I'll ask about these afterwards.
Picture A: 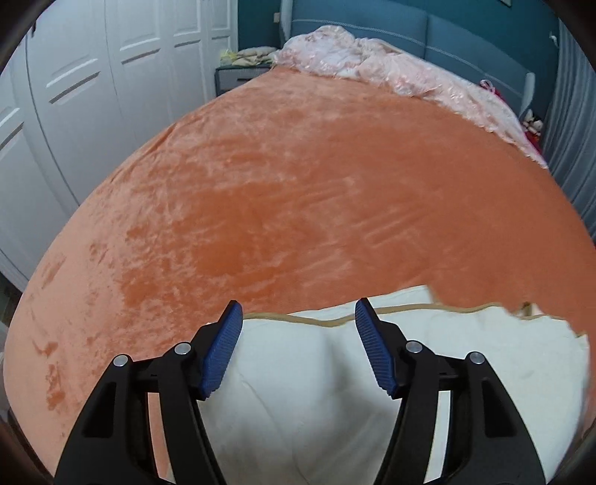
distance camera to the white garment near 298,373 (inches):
5.3
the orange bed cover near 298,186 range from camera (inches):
12.2
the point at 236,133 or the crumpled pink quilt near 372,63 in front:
point at 236,133
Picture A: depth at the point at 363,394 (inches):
5.1
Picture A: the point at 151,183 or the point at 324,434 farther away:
point at 151,183
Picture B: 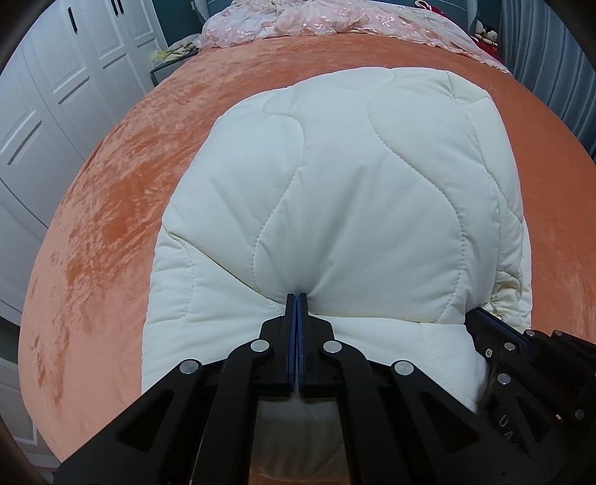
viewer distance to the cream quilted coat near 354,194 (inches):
4.0
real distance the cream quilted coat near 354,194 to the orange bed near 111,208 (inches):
12.8
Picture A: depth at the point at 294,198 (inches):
11.6
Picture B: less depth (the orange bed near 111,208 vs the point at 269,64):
orange bed near 111,208
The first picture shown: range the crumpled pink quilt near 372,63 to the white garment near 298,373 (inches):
48.9
